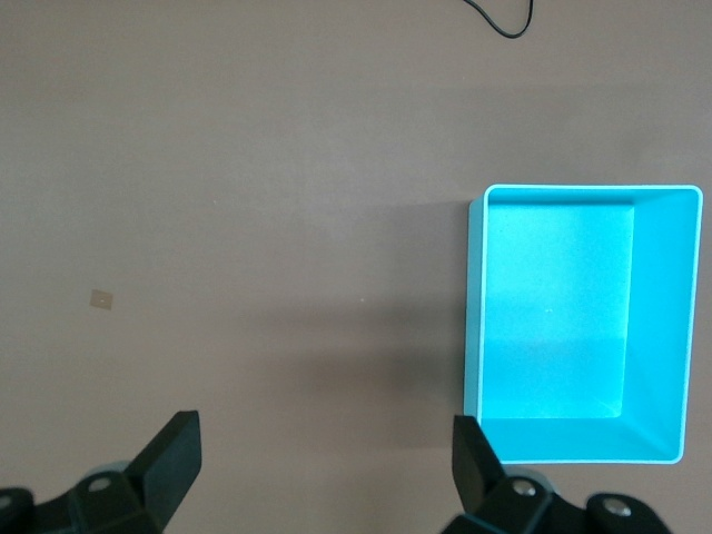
Calculate the distance from the turquoise bin @ (475,312) to pixel (547,498). In mm, please. Answer in JSON.
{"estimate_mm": 428}
Is the turquoise bin @ (475,312) less than 800 mm away from where the picture was taken? Answer in JSON.
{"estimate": true}
Pixel (68,317) and pixel (547,498): which is further from the camera? Answer in JSON.
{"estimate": "pixel (68,317)"}
Quick one: depth of pixel (97,408) (mm)? Answer in JSON.
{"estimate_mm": 595}
For this image, determine the depth of pixel (63,457). In mm, please. Answer in JSON.
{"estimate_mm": 601}
What depth does the camera see pixel (531,201) at (mm)? Answer in JSON.
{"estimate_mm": 568}
depth of pixel (610,302)
In mm, please. Answer in JSON.
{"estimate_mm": 583}
Depth to pixel (87,184), please. In mm, please. Answer in JSON.
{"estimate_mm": 568}
